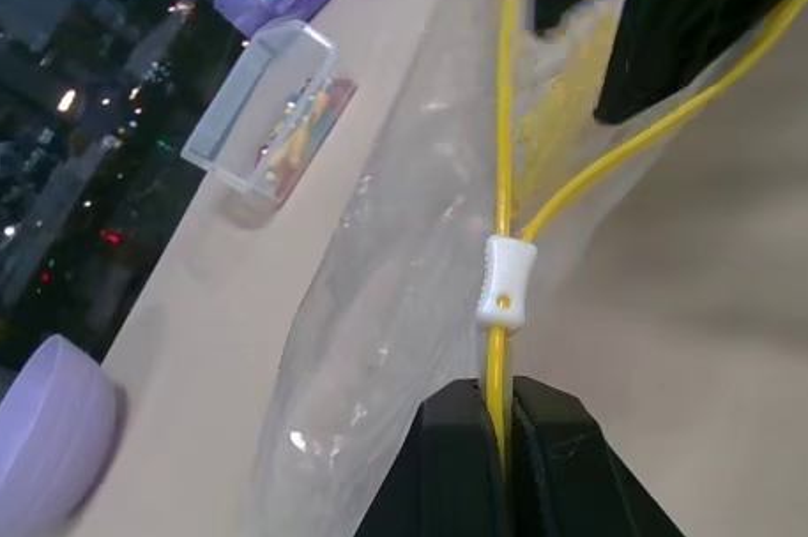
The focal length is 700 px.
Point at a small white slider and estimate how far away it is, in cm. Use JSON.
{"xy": [513, 257], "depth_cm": 9.3}
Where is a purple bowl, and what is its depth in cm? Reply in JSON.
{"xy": [45, 447], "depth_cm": 40.2}
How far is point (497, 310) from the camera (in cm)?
9.2
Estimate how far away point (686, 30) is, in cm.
10.8
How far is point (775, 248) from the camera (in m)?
0.148
